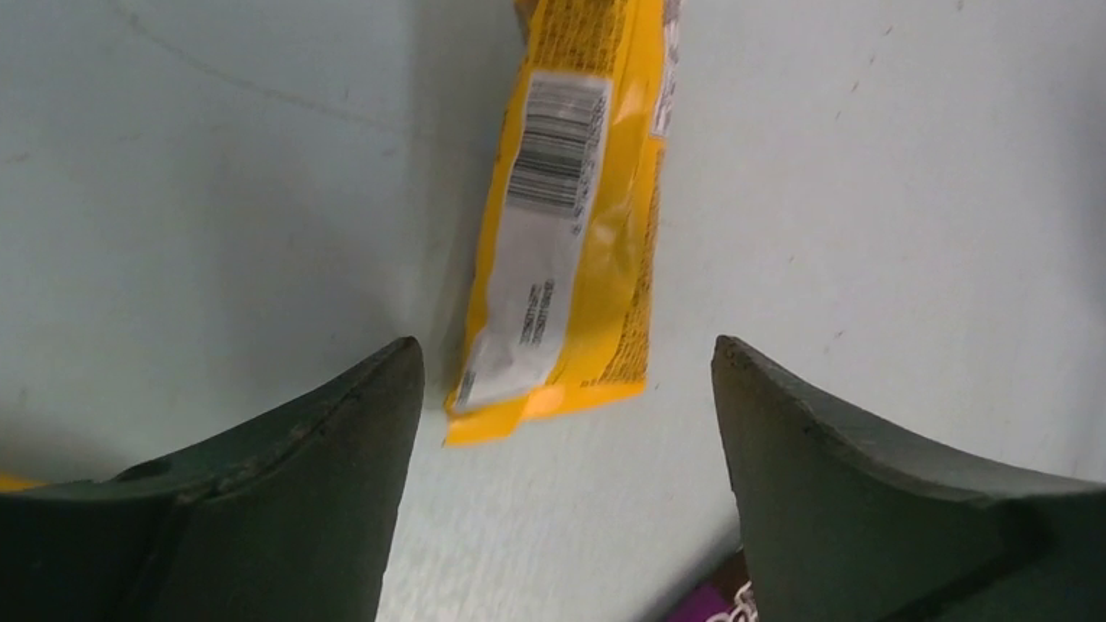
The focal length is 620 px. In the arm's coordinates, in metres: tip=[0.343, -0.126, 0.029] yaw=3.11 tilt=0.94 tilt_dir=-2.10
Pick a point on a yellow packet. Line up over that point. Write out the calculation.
Yellow packet: pixel (557, 317)
Where the gripper would land: (560, 349)
Offset right in the picture ~ -0.001 m
Offset up in the picture ~ 0.008 m
Picture right, in the arm's axes = (cos(yaw), sin(yaw)) = (cos(3.11), sin(3.11)) = (-1.000, 0.032)
Picture up, in the arm's axes = (-sin(yaw), cos(yaw)) = (-0.032, -1.000)
Move = offset right * picture right + offset up * picture up = -0.001 * (-1.000, 0.032) + 0.008 * (-0.032, -1.000) = (0.001, -0.008) m
New position = tip + move = (0.343, -0.126) + (0.001, -0.008) = (0.344, -0.134) m
Length of the move = sqrt(0.001**2 + (-0.008)**2) = 0.008 m
Already lined up (within 0.02 m)? 0.008 < 0.02, so yes
